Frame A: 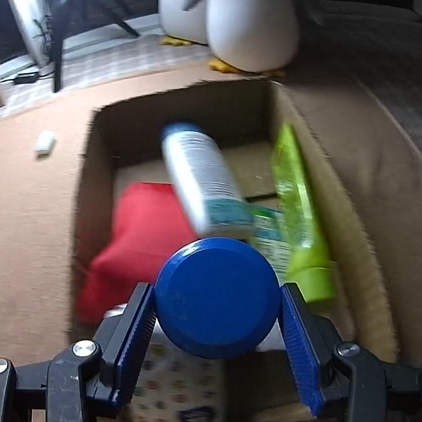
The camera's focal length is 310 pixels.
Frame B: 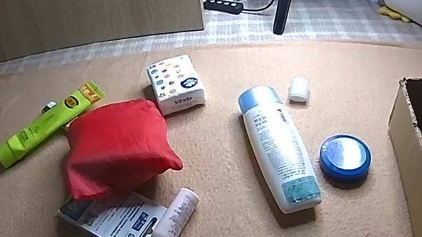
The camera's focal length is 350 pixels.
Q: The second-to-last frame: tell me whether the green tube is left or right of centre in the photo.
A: Right
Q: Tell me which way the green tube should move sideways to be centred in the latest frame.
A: Right
